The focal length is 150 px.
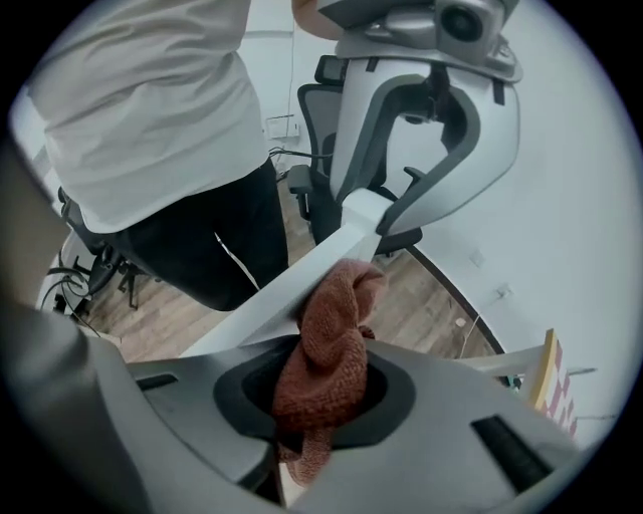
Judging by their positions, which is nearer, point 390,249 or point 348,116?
point 348,116

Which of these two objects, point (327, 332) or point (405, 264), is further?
point (405, 264)

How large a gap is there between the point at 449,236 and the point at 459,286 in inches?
14.57

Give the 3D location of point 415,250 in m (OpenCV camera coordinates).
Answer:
(0.677, -0.039, 1.001)

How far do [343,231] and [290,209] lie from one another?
47.43 inches

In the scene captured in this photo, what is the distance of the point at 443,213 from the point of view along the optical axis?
6.9cm

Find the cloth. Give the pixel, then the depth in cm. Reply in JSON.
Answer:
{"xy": [328, 351], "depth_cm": 7.8}

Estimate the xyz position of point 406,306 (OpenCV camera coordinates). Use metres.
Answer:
(0.530, 0.321, 0.857)

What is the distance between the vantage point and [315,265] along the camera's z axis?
0.09m

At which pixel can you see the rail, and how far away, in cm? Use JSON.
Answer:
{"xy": [291, 292], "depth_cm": 7.7}

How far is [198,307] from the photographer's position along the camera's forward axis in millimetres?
812

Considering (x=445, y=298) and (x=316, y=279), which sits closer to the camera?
(x=316, y=279)

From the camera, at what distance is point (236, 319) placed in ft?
0.22

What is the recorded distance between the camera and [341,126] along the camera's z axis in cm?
8.2

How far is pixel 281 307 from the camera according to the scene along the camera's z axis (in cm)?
7.3

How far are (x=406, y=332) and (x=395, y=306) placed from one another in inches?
6.83

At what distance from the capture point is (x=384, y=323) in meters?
0.81

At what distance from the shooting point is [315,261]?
0.10 m

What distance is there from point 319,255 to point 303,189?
1.322 feet
